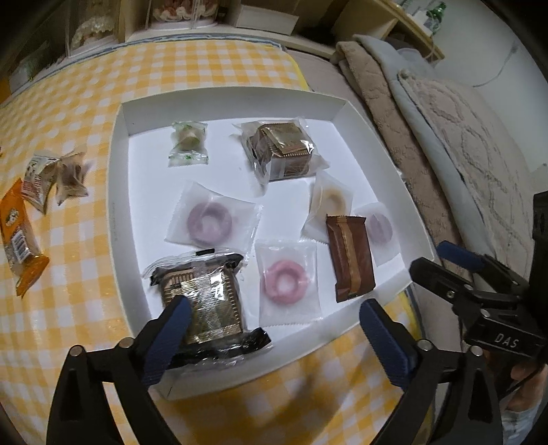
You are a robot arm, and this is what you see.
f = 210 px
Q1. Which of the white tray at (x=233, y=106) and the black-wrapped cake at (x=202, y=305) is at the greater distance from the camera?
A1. The white tray

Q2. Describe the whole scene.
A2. A white tray of wrapped treats, including ring-shaped sweets and brown packaged snacks, sits on a yellow and white checked tablecloth. A few more wrapped items lie on the cloth to the left of the tray. Black gripper parts are in the foreground, with cushions to the right and shelves in the background.

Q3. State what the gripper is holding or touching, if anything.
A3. The gripper isn't holding anything.

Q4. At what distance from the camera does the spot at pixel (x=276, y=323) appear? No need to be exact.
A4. 0.18 m

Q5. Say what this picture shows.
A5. A robot gripper is positioned over a table where a white tray holds several individually wrapped snacks and sweets.

